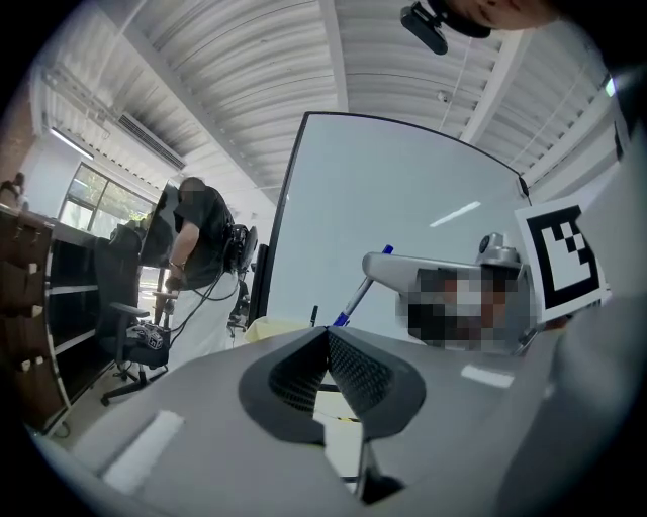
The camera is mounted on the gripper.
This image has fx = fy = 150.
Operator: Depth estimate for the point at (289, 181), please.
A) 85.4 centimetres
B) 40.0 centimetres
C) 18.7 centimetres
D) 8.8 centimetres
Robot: B) 40.0 centimetres
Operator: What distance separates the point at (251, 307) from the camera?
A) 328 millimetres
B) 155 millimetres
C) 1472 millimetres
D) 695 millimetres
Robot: A) 328 millimetres
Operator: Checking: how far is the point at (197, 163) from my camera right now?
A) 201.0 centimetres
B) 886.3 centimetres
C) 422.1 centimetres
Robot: A) 201.0 centimetres
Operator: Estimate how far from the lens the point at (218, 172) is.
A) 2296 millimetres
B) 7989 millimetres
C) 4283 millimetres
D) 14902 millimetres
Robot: A) 2296 millimetres
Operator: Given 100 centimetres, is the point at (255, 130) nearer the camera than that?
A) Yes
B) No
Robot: B) No
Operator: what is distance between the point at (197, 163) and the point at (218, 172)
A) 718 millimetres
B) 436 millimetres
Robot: B) 436 millimetres
